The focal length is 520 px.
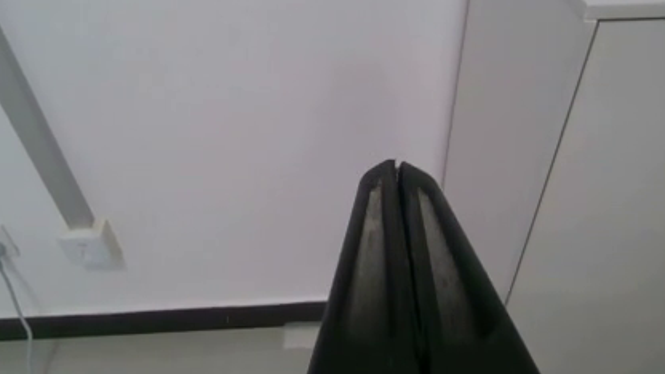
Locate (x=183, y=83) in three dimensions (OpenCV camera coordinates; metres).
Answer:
(-0.214, -0.148, 0.768)

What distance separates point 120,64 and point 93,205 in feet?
0.951

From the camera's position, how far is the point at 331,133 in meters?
0.831

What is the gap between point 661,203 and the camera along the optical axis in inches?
20.09

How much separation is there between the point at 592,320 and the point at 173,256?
73.5 cm

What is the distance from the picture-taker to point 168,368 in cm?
110.8

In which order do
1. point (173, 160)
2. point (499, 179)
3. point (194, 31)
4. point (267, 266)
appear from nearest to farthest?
point (499, 179), point (194, 31), point (173, 160), point (267, 266)

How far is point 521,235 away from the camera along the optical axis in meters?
0.542

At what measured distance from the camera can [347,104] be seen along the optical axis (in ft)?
2.618

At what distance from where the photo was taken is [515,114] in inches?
21.28

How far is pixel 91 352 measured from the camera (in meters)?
1.139

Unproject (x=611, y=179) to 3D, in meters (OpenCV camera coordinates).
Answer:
(0.262, -0.007, 0.481)

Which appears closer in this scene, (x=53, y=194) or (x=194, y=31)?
(x=194, y=31)

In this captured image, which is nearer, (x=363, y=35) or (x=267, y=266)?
(x=363, y=35)

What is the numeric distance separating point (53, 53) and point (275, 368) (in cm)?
72.1

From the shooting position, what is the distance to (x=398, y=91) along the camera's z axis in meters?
0.786

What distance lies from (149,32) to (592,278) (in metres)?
0.641

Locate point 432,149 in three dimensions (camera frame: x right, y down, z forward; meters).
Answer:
(0.165, -0.061, 0.861)

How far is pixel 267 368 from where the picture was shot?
1100 millimetres

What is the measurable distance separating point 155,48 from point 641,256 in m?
0.665

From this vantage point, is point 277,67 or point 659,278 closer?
point 659,278

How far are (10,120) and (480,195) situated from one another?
2.195 ft

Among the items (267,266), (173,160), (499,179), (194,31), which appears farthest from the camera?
(267,266)
